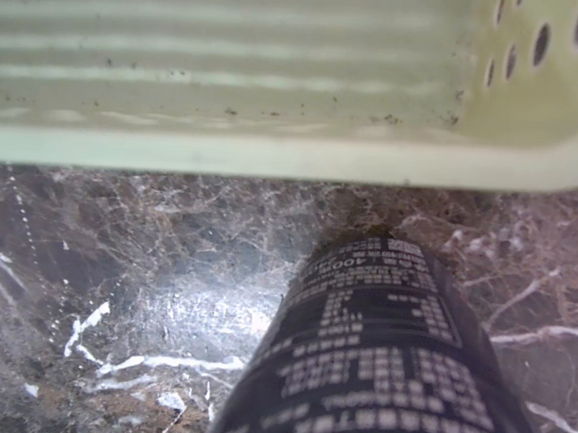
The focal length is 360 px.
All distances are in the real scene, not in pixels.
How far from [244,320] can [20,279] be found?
104mm

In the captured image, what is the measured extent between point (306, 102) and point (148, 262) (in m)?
0.093

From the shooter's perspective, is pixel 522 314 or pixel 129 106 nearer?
pixel 522 314

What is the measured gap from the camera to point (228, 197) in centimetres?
15.0

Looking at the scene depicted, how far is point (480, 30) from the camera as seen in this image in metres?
0.110

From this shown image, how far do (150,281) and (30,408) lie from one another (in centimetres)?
10.1

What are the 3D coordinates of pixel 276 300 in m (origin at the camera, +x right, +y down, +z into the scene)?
(-0.005, 0.034, 0.154)

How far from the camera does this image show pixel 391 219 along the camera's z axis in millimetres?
134

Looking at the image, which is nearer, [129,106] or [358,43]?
[358,43]

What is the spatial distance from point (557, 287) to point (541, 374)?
0.037 metres

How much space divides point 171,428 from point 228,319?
2.64 inches

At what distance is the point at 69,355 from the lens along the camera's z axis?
0.617 ft

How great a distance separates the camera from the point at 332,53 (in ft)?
0.419

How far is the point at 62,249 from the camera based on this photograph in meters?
0.176

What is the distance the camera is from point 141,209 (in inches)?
6.37

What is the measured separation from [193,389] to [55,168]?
0.106 metres

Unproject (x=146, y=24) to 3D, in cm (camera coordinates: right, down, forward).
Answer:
(-4.8, -6.2, 14.4)

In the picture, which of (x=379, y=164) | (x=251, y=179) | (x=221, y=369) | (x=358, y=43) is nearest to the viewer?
(x=379, y=164)

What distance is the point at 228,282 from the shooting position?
15.8 centimetres

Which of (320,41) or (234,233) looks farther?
(234,233)

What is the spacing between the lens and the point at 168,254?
0.534ft

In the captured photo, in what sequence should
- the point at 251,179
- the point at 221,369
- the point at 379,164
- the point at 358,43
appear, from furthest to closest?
the point at 221,369 > the point at 251,179 > the point at 358,43 > the point at 379,164

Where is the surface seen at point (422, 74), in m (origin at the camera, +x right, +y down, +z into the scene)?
(0.046, -0.046, 0.120)
